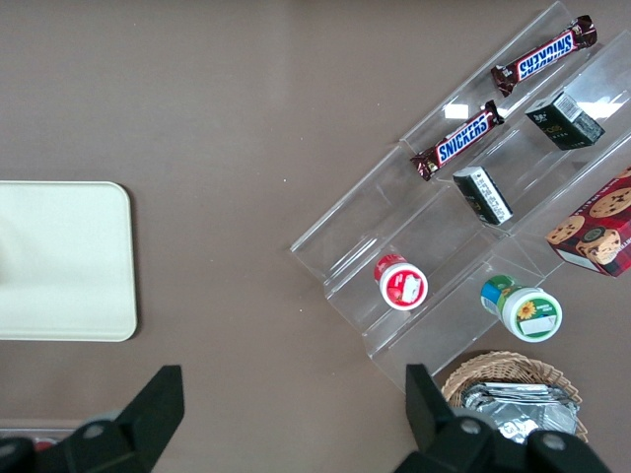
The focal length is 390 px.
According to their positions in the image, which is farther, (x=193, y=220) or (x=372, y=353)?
(x=193, y=220)

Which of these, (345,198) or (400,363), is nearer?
(400,363)

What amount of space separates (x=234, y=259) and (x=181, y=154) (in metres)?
0.18

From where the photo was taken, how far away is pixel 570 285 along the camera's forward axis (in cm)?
61.5

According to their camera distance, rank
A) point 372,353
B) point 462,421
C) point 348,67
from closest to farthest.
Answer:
point 462,421, point 372,353, point 348,67

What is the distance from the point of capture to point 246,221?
2.005 feet

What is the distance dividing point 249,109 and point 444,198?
321 millimetres

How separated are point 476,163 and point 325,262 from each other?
10.59 inches

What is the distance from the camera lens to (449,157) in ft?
1.68

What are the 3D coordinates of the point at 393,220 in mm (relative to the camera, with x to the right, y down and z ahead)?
(111, -20, 599)

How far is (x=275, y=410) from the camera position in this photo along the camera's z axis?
0.66m

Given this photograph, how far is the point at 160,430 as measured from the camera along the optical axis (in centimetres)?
12.1

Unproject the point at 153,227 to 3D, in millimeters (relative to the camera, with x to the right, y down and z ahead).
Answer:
(-264, -10, 615)

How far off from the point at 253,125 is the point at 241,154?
0.05 m

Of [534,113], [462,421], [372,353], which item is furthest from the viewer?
[372,353]

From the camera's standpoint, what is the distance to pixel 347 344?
0.64 metres

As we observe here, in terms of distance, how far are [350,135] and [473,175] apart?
0.714 feet

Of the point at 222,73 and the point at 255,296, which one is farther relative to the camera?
the point at 255,296

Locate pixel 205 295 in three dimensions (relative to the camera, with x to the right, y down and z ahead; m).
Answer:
(-0.187, 0.099, 0.630)

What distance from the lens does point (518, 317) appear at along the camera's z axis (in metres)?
0.38

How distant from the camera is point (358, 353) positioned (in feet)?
2.09

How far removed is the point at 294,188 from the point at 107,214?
0.29 metres

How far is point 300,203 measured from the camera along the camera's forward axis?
23.82 inches
